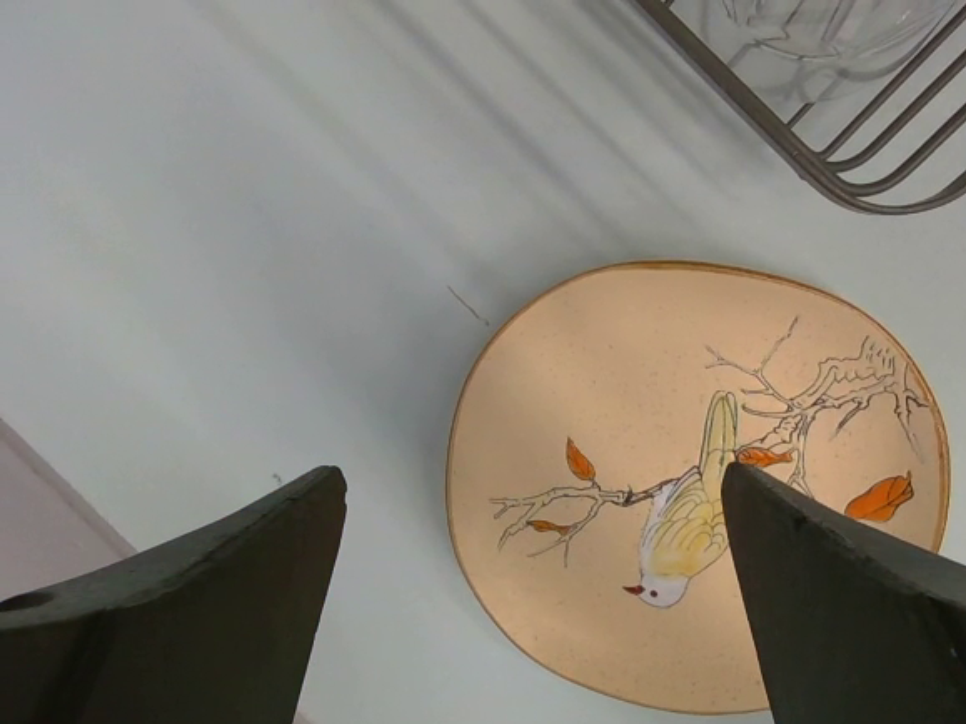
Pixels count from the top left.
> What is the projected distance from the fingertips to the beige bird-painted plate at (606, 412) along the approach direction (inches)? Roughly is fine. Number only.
3
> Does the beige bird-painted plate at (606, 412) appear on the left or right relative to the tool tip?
right
